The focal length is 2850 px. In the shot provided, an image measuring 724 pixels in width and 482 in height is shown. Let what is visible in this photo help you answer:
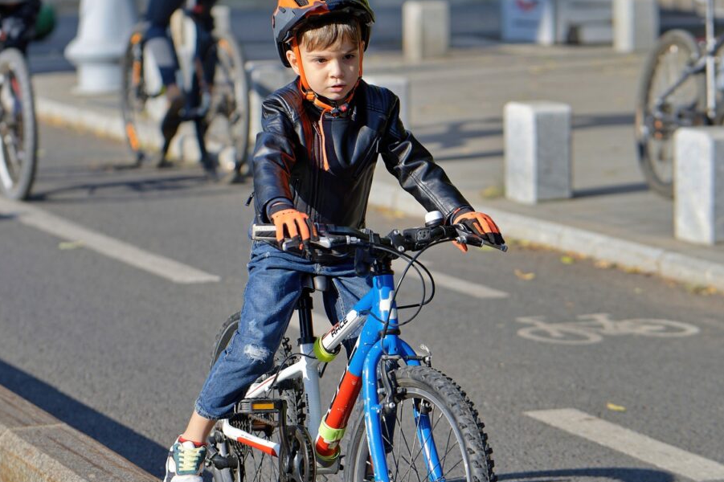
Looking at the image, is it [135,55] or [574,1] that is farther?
[574,1]

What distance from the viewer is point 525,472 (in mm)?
9412

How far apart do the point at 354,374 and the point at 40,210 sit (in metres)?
12.3

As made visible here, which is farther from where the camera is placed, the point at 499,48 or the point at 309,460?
the point at 499,48

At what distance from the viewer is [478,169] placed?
21055mm

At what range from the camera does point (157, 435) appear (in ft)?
34.2

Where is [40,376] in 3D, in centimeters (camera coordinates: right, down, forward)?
(-135, 57, 1194)

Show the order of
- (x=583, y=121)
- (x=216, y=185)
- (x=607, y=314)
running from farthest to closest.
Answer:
(x=583, y=121) > (x=216, y=185) > (x=607, y=314)

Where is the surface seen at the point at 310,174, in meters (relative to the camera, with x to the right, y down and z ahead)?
(-0.13, -0.17, 7.40)

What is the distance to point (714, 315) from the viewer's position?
13725 mm

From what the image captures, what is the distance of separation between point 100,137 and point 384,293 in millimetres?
19431

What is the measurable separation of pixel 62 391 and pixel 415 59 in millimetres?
25503

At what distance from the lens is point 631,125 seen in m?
25.0

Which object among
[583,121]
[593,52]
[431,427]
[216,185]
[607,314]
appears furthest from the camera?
[593,52]

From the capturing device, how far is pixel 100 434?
10.5 metres

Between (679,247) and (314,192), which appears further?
(679,247)

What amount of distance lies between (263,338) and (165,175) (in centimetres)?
1429

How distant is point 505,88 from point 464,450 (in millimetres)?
23907

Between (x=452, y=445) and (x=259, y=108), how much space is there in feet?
51.8

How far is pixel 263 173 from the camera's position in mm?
7080

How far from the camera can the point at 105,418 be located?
35.6 feet

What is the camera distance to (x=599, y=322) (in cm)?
1350

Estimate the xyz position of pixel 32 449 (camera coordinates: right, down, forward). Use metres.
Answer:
(-1.01, 0.64, 8.73)
